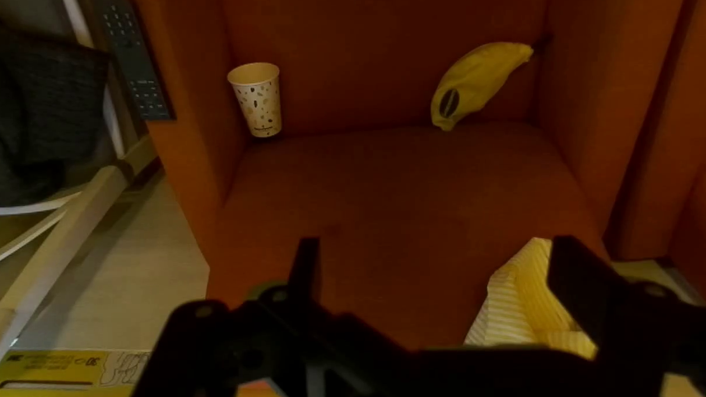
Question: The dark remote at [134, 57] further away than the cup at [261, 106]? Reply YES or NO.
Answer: NO.

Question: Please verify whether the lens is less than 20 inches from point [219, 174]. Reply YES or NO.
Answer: NO.

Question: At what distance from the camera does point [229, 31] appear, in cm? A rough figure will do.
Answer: 75 centimetres from the camera.

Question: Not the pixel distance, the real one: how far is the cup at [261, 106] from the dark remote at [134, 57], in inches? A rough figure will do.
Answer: Estimated: 9 inches.

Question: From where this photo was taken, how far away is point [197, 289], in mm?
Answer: Point [197, 289] sits about 782 millimetres away.

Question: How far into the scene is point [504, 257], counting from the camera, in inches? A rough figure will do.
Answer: I'd estimate 23 inches.

